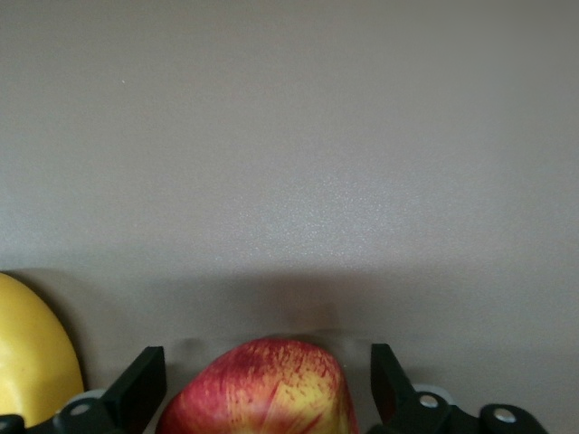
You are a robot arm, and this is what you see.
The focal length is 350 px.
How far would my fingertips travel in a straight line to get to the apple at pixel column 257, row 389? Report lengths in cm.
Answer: 5.1 cm
